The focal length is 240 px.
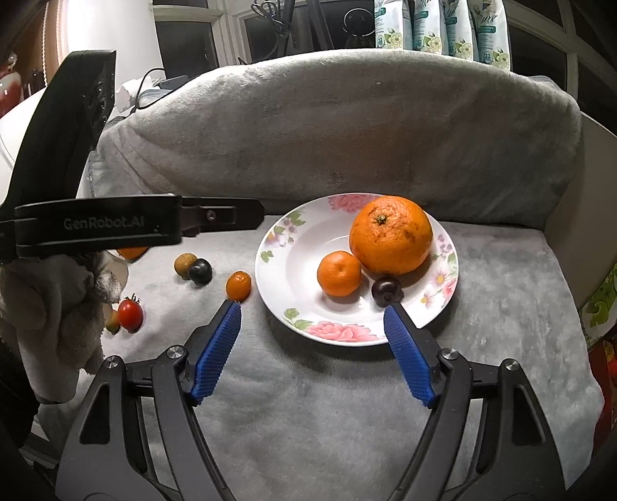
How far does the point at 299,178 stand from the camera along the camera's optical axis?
10.38 inches

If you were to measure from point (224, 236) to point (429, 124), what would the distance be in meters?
0.272

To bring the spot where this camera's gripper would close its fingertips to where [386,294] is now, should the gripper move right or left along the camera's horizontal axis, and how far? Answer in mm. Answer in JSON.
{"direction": "right", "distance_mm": 59}

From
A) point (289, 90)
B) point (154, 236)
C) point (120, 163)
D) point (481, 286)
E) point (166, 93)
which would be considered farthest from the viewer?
point (120, 163)

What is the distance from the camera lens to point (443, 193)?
23.4 centimetres

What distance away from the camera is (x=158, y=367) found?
0.061 m

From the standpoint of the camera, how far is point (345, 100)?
0.197 meters

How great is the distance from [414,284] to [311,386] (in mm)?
119

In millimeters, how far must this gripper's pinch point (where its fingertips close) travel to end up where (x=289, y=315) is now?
44

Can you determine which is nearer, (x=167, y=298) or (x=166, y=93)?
(x=167, y=298)

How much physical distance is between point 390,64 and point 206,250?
291 millimetres

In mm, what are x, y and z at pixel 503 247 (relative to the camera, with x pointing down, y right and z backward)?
(5, 220, -205)

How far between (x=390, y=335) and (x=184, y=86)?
360 millimetres

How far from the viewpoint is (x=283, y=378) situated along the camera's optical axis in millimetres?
154

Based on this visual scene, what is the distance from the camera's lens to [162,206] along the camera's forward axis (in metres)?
0.074

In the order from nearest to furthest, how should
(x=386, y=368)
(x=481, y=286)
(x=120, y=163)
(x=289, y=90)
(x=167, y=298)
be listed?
(x=386, y=368) → (x=481, y=286) → (x=289, y=90) → (x=167, y=298) → (x=120, y=163)

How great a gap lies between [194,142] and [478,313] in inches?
14.11

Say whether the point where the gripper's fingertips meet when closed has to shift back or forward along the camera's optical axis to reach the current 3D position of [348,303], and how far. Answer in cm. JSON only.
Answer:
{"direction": "forward", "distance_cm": 6.6}

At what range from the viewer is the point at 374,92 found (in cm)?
18.6

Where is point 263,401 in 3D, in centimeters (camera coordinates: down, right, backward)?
(11.3, -3.3, -14.1)

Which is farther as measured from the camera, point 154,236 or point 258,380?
point 258,380

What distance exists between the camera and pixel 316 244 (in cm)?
24.6

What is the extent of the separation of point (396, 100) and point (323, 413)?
0.875 ft

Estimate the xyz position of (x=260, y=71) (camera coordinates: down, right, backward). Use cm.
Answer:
(-18.0, -5.2, -19.7)

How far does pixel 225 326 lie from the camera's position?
0.093 metres

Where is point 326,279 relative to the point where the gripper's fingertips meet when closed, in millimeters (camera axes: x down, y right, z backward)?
(-8, 12, -57)
